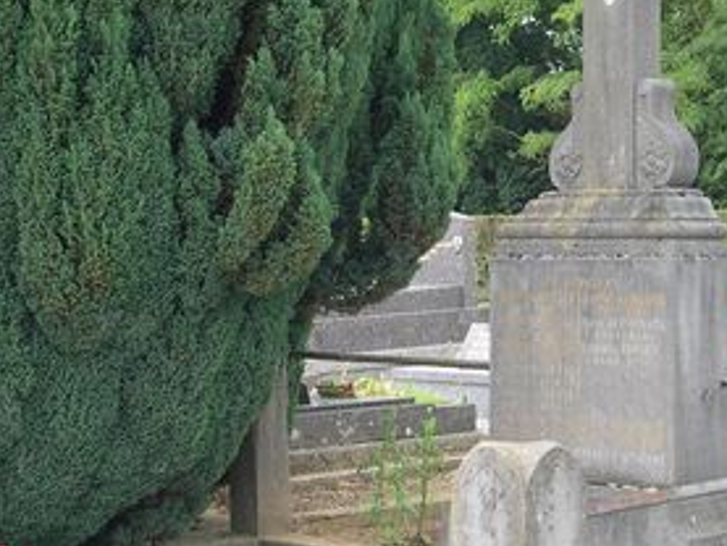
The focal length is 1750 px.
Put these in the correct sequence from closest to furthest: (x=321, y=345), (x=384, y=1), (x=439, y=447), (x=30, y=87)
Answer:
(x=30, y=87)
(x=384, y=1)
(x=439, y=447)
(x=321, y=345)

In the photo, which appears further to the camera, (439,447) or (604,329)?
(439,447)

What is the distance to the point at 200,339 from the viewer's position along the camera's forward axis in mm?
6398

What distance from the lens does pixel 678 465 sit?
20.1 ft

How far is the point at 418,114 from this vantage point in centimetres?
734

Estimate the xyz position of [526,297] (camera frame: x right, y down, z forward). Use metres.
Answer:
(0.61, 0.09, 6.52)

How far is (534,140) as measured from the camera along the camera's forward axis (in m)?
30.7

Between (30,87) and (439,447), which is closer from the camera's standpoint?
(30,87)

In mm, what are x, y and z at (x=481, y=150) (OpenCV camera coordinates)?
(2276, -2350, 33766)

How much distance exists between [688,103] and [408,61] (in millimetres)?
23911

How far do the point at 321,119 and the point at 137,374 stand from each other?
114 centimetres

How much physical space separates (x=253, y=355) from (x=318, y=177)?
76cm

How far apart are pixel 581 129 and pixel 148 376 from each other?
1855 millimetres

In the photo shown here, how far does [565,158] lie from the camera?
21.7 feet

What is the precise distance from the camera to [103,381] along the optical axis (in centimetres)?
627

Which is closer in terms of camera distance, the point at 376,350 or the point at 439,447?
the point at 439,447

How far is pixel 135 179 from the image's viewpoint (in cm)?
601

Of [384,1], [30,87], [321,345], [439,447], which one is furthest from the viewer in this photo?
[321,345]

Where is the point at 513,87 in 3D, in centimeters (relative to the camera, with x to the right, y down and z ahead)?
(283, -350, 3320)

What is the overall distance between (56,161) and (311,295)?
181cm

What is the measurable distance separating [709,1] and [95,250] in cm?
2618

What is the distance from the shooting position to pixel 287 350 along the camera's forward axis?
722 centimetres

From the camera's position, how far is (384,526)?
7.90 meters
